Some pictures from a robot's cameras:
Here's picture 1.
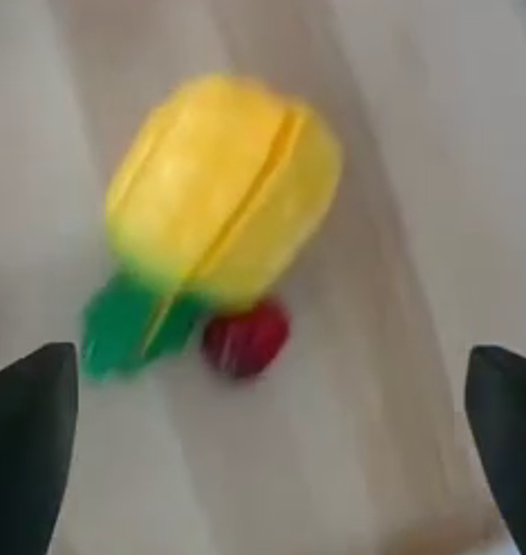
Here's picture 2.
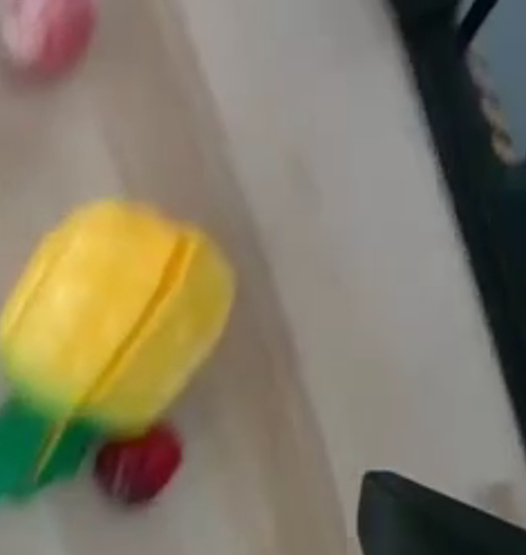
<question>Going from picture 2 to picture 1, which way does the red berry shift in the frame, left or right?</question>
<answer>Right</answer>
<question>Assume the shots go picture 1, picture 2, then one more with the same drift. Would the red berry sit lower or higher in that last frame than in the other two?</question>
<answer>Lower</answer>
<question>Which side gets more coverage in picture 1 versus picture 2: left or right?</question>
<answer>Left</answer>
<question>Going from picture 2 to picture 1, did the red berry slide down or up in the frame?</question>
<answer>Up</answer>
